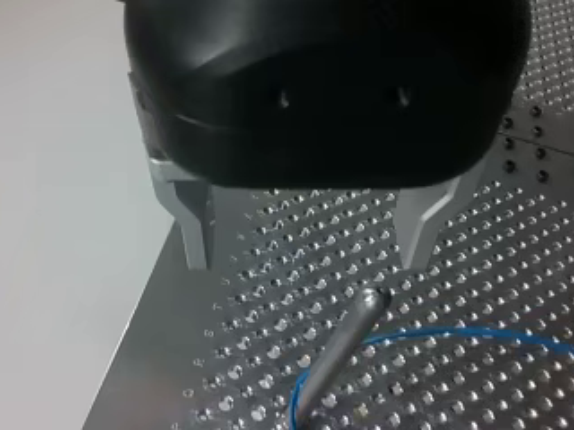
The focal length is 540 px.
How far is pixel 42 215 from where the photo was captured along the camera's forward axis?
1.218 feet

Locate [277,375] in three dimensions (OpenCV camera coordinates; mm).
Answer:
(-6, 99, 334)

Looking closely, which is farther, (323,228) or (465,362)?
(323,228)

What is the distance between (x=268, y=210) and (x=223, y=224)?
38 mm

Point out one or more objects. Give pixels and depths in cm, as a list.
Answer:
- post (341, 344): 21.9 cm

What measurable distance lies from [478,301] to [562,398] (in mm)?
81

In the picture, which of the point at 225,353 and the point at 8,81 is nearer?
the point at 225,353

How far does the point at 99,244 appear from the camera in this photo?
1.202 ft

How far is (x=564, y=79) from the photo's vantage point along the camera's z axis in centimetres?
59.9

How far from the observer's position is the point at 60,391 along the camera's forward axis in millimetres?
304

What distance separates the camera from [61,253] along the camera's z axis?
14.05 inches

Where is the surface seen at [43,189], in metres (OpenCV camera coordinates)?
(-0.174, -0.019, 0.385)

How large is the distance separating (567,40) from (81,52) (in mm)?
537

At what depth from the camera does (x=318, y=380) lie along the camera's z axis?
0.254m

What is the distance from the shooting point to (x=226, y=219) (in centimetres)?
40.0

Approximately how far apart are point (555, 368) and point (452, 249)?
106 mm

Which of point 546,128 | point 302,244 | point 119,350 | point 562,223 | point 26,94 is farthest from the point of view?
point 546,128

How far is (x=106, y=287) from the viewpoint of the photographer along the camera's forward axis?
348 millimetres
